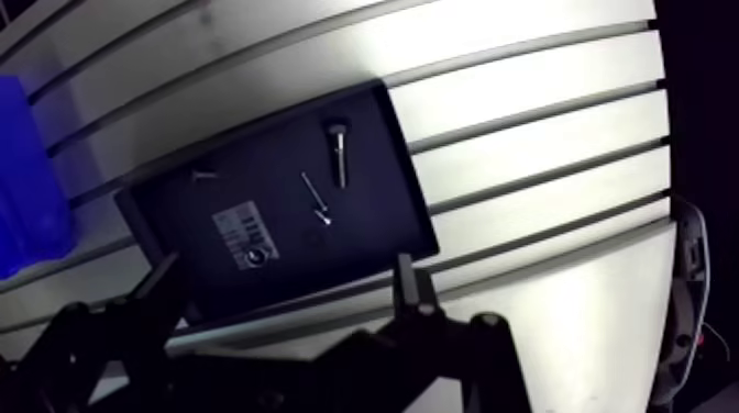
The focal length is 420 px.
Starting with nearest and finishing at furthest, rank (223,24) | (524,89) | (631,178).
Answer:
(223,24), (524,89), (631,178)

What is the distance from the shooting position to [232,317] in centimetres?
34.9

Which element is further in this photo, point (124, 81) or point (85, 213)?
point (85, 213)

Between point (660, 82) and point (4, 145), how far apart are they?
20.94 inches

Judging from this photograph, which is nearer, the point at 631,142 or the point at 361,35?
the point at 361,35

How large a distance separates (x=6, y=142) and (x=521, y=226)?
41.6cm

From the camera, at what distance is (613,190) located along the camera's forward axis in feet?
1.009

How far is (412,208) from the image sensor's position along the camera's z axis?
0.998 feet

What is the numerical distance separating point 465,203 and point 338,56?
14.4cm

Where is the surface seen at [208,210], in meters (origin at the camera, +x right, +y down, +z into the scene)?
(-0.117, -0.006, 0.301)

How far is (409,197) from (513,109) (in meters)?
0.099

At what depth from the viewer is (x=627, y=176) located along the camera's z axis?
0.992 feet

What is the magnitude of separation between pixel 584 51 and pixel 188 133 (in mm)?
297

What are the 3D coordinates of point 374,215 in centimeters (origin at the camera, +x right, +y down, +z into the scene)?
(0.7, -0.2, 30.6)

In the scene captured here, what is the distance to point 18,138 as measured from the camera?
0.816 ft

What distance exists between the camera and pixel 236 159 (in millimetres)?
287

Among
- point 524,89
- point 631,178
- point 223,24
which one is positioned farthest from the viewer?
point 631,178

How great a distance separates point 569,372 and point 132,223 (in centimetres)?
42.2

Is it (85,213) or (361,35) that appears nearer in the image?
(361,35)

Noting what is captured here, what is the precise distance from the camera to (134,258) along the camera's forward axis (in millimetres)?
324

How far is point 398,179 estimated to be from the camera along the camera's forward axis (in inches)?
11.63

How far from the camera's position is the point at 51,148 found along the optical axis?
287mm

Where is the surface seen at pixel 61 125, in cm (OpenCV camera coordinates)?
(-25.1, -7.6, 27.5)
